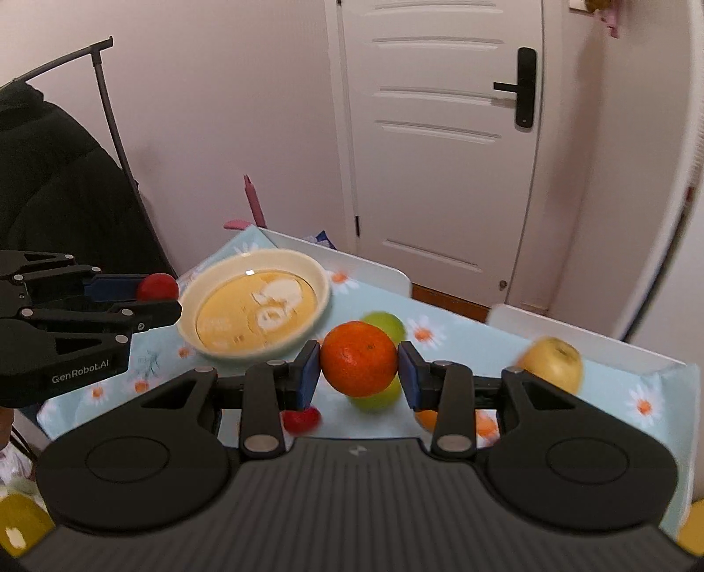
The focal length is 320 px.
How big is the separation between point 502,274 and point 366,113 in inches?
34.48

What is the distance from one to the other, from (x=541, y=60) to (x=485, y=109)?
11.18 inches

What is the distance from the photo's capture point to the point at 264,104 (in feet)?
3.205

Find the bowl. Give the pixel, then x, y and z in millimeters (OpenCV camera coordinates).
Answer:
[317, 273], at (-50, 4, 429)

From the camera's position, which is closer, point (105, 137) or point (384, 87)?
point (105, 137)

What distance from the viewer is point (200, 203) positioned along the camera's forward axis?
0.900 m

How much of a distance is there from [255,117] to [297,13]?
45.4 cm

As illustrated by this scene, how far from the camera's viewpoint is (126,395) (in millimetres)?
304

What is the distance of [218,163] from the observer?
90.9 cm

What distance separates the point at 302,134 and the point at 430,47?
1.926 feet

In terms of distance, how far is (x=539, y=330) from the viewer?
1.067 feet

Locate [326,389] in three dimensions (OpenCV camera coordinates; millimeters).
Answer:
(-30, 121, 318)

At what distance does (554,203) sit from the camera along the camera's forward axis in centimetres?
100.2

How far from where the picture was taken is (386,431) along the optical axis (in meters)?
0.274

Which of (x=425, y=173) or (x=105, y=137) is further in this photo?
(x=425, y=173)

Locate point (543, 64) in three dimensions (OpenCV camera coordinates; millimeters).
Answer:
(596, -652, 763)

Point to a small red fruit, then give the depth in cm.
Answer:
(302,420), 26.7 cm

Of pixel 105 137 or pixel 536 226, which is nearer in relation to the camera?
pixel 105 137

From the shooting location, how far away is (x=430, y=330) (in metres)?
0.370

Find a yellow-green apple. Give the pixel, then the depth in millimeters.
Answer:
[552, 363], 248 millimeters
